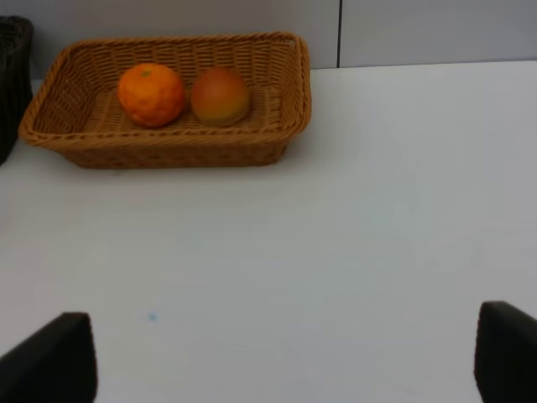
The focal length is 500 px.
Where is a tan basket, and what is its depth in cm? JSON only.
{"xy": [167, 154], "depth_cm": 53.4}
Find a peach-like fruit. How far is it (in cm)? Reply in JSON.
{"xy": [221, 96], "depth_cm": 56.4}
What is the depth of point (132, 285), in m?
0.46
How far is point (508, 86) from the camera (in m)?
0.63
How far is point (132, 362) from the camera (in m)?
0.41
